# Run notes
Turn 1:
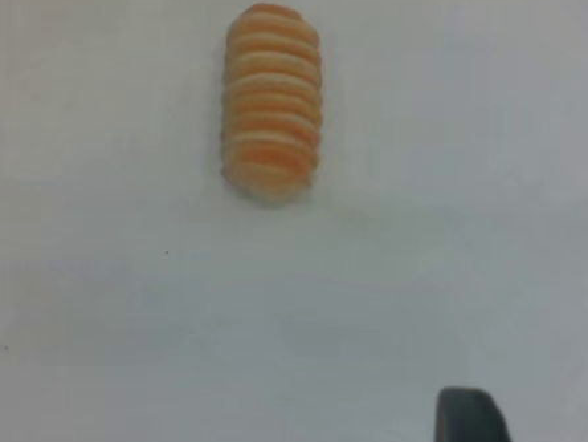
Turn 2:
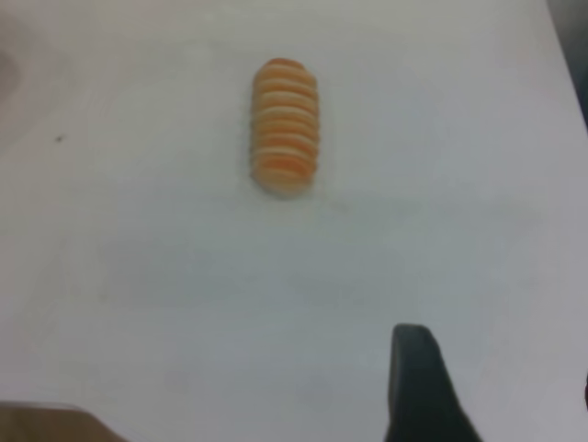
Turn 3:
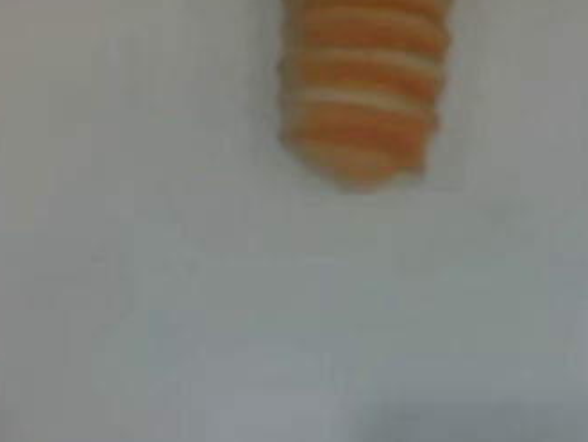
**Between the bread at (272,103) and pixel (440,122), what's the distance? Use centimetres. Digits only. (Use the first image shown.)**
12.4

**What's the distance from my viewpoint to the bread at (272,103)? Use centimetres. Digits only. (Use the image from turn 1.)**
49.2

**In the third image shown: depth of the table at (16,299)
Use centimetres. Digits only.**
41.2

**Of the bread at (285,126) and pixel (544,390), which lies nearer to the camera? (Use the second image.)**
pixel (544,390)

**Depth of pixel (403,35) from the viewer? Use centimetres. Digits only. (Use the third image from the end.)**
58.5

